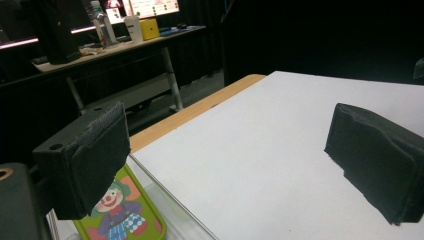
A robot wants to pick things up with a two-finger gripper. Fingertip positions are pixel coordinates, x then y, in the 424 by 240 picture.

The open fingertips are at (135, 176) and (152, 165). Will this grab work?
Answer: Yes

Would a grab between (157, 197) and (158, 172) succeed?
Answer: No

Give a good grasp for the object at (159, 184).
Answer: [[139, 179], [154, 169]]

